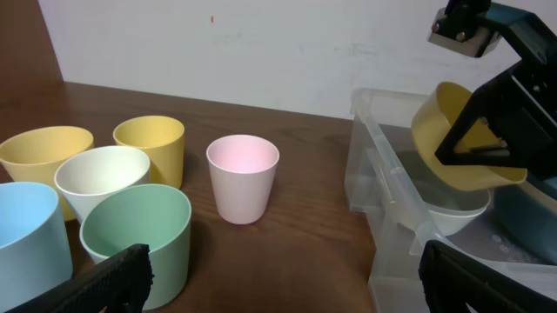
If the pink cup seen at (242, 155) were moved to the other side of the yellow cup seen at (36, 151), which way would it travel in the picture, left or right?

left

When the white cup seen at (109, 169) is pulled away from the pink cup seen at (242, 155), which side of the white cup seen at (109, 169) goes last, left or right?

right

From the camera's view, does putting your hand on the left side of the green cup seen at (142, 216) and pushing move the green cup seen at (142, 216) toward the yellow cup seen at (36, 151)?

no

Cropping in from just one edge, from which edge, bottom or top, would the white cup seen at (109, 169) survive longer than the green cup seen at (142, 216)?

bottom

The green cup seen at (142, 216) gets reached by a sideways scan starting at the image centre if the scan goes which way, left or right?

left

